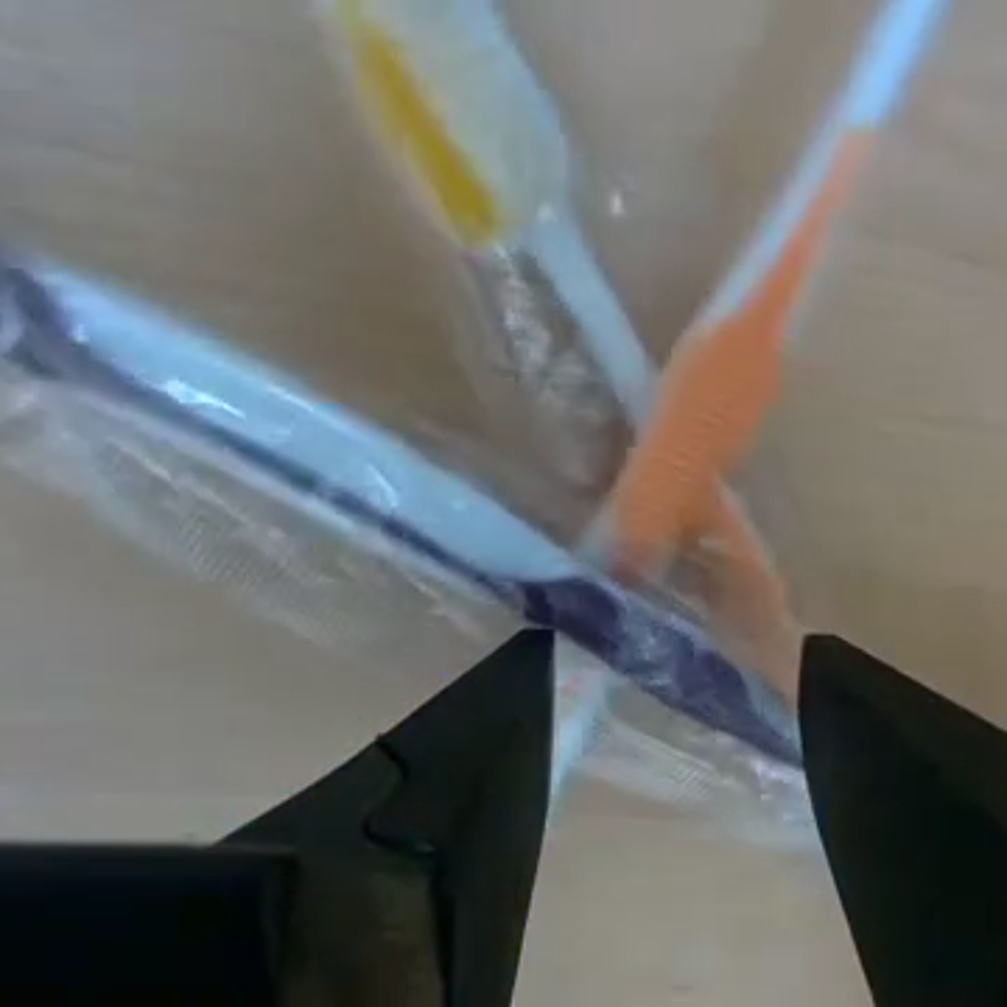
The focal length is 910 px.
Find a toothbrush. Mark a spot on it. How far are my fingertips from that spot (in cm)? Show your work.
Where the fingertips would meet: at (674, 670), depth ~ 11.0 cm
Toothbrush: at (57, 325), depth ~ 9.5 cm
Forward = object depth - fingertip depth = 9.5 - 11.0 = -1.5 cm
Right of the fingertips ~ -6.6 cm
Down from the fingertips ~ -3.9 cm
Distance = sqrt(forward**2 + right**2 + down**2) = sqrt((-1.5)**2 + (-6.6)**2 + (-3.9)**2) = 7.8 cm
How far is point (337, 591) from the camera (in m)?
0.114
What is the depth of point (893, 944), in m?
0.080
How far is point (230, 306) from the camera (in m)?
0.098
